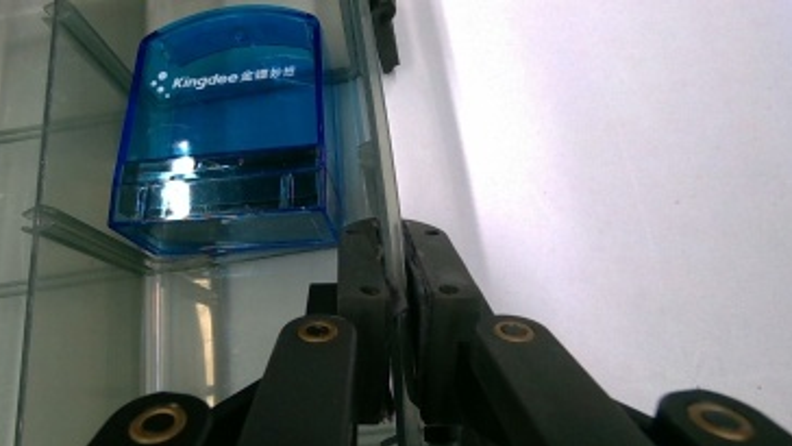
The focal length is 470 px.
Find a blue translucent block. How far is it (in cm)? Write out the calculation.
Pixel: (223, 183)
Opposite edges: (122, 139), (322, 123)
Apparent size = sqrt((322 - 122)^2 + (139 - 123)^2) = 201 px
Actual size ≈ 4.8 cm
Distance from the camera = focal length * actual size / apparent size = 470 * 4.8 / 201 = 11.2 cm
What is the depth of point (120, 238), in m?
0.12
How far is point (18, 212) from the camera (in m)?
0.14
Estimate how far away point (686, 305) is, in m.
0.10
